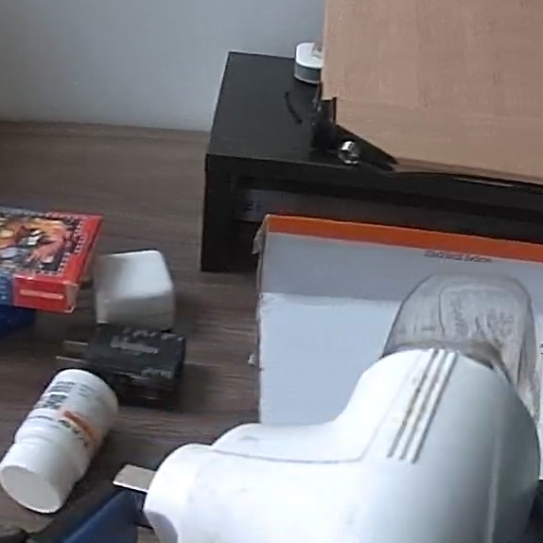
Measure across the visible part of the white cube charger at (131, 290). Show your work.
Real size ≈ 4.1 cm
Endpoints: (94, 290), (174, 290)
Apparent size = 174 − 94 = 80 px
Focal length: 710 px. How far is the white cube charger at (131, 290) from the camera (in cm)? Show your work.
Depth = focal length × real size / apparent size = 710 × 4.1 / 80 = 36.4 cm
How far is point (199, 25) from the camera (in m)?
0.517
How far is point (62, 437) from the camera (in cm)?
26.0
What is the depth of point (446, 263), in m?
0.393
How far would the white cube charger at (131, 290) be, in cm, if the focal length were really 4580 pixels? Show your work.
Depth = focal length × real size / apparent size = 4580 × 4.1 / 80 = 234.7 cm
